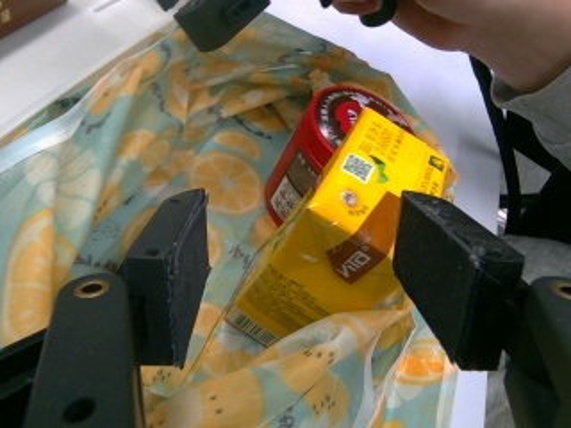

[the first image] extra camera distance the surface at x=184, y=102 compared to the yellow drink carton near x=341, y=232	10.0 centimetres.
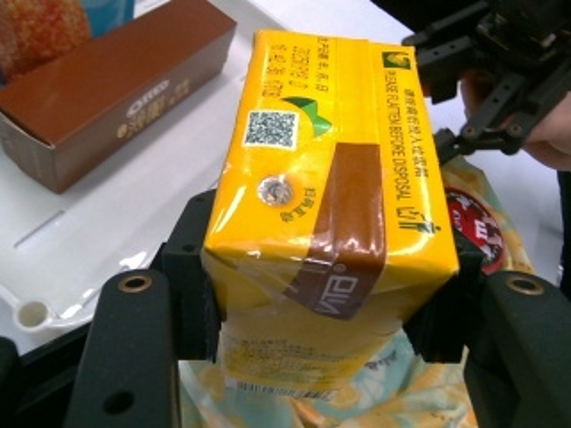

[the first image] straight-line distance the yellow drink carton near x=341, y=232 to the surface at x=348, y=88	12.7 centimetres.
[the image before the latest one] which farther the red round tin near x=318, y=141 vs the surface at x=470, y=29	The surface at x=470, y=29.
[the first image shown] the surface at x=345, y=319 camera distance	13.2 centimetres.
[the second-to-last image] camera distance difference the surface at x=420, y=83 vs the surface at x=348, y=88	17.1 centimetres.
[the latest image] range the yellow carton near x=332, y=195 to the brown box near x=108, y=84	21.6 centimetres.
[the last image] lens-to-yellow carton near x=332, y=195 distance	7.1 centimetres.
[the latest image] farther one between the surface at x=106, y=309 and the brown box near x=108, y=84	The brown box near x=108, y=84.
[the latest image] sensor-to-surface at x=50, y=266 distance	22.3 centimetres.
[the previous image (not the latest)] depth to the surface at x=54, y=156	12.0 centimetres.
